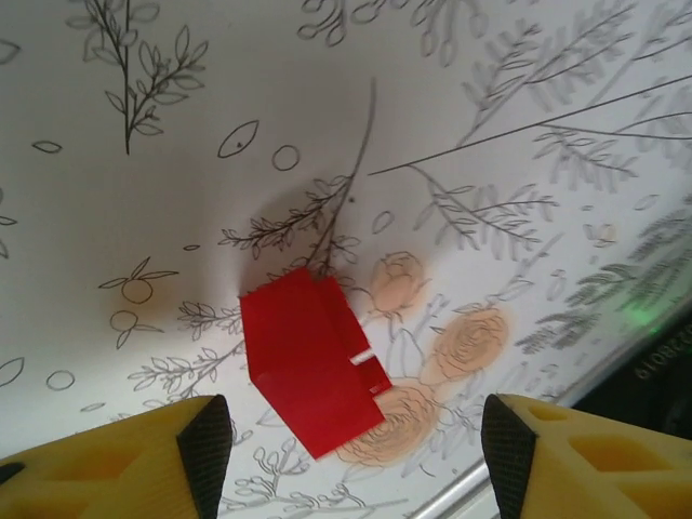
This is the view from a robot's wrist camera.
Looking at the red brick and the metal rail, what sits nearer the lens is the red brick.
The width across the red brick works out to 1.0 inches.
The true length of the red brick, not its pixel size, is 1.7 inches.
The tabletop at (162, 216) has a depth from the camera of 3.7 inches.
